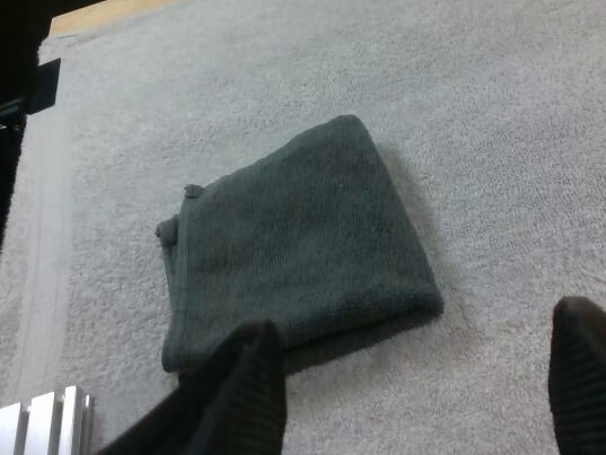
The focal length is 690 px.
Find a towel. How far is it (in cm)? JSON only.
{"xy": [301, 241], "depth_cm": 42.6}
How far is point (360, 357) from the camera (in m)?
0.387
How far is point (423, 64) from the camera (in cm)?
55.2
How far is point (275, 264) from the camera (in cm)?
41.9
